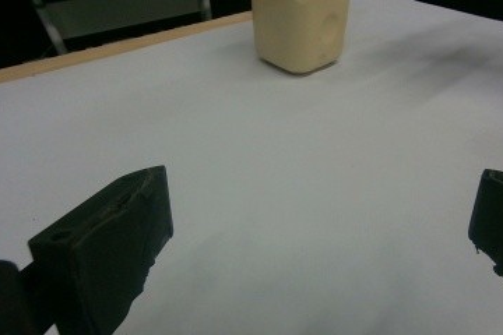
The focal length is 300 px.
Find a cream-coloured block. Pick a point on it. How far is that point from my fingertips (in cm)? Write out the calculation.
Where the fingertips would meet: pixel (317, 187), depth ≈ 11.4 cm
Cream-coloured block: pixel (299, 25), depth ≈ 29.1 cm
Forward = object depth − fingertip depth = 29.1 − 11.4 = 17.7 cm
Right of the fingertips ≈ -0.2 cm
Down from the fingertips ≈ -14.4 cm
Distance = √(forward² + right² + down²) = √(17.7² + (-0.2)² + (-14.4)²) = 22.8 cm
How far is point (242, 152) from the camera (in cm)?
23.7
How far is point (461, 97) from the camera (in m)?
0.31
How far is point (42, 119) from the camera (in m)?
0.26
